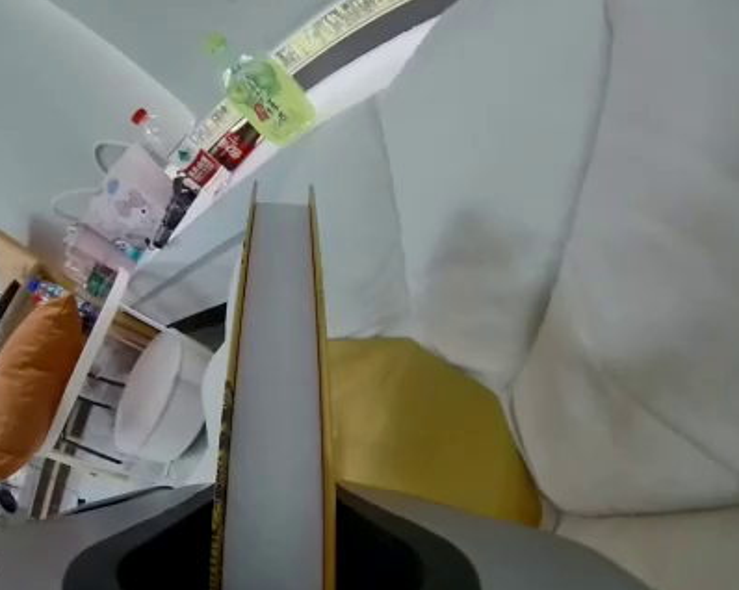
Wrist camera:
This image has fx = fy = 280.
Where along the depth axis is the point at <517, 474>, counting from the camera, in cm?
17.4 cm
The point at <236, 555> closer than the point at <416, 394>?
yes
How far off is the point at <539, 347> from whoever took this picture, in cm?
19.0 cm
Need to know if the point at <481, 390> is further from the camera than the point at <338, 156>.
no
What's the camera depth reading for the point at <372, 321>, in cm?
34.5 cm
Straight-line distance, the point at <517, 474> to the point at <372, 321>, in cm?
22.0 cm
